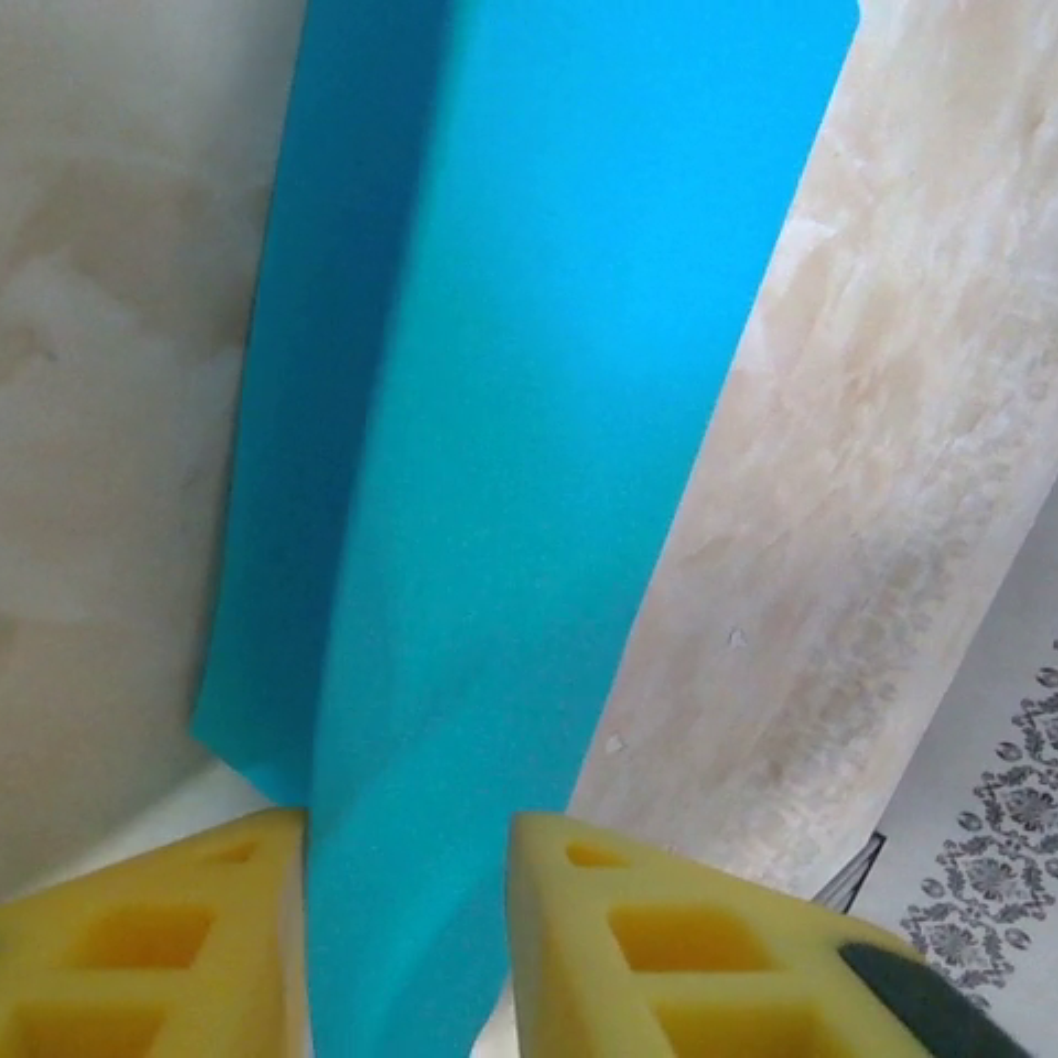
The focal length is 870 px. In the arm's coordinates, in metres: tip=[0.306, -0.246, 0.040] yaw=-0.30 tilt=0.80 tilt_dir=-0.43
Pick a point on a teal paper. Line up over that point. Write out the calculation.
Teal paper: at (534, 192)
Spot straight below the gripper: (386, 832)
Gap right in the picture ≈ 0.019 m
Gap up in the picture ≈ 0.064 m
Picture right, in the arm's axes = (cos(yaw), sin(yaw)) = (cos(-0.30), sin(-0.30)) = (0.955, -0.296)
Picture up, in the arm's axes = (-sin(yaw), cos(yaw)) = (0.296, 0.955)
Move = gap right * picture right + gap up * picture up = 0.019 * (0.955, -0.296) + 0.064 * (0.296, 0.955) = (0.037, 0.055) m
Target = tip + move = (0.306, -0.246) + (0.037, 0.055) = (0.343, -0.191) m
Length of the move = sqrt(0.037^2 + 0.055^2) = 0.066 m
Already lined up (within 0.02 m)? 0.066 >= 0.02, so no
